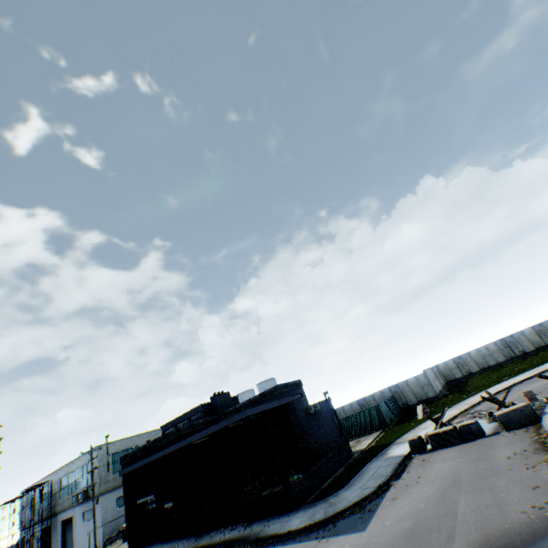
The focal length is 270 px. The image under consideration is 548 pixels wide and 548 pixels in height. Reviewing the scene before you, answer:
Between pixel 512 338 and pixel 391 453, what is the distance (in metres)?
33.0

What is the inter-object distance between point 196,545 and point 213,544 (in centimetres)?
217

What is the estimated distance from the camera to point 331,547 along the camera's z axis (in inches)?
420

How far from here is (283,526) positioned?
14.3 m

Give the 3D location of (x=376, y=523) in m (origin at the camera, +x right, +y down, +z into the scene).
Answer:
(4.13, 10.07, 11.05)

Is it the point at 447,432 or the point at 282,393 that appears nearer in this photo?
the point at 447,432

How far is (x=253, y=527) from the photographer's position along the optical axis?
16.1 meters

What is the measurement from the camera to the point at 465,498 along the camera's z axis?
399 inches

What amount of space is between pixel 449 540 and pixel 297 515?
30.9 feet

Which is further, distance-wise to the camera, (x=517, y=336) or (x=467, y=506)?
(x=517, y=336)

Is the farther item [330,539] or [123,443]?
[123,443]

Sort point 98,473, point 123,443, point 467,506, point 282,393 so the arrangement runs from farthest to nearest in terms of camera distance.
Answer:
point 123,443 → point 98,473 → point 282,393 → point 467,506

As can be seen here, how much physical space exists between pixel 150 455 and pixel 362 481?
16.5m

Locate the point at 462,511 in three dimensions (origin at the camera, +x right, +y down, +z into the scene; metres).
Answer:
(6.49, 8.17, 9.42)

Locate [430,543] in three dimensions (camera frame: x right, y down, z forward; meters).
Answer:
(4.85, 8.35, 8.50)

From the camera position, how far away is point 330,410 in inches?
1045

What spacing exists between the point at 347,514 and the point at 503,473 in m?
6.99

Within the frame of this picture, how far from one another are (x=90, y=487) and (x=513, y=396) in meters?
45.2

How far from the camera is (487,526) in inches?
322

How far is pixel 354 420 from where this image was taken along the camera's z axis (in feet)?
105

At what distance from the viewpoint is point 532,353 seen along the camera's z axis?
37844mm

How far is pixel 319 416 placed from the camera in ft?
81.0

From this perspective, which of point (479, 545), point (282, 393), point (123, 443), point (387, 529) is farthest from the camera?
point (123, 443)
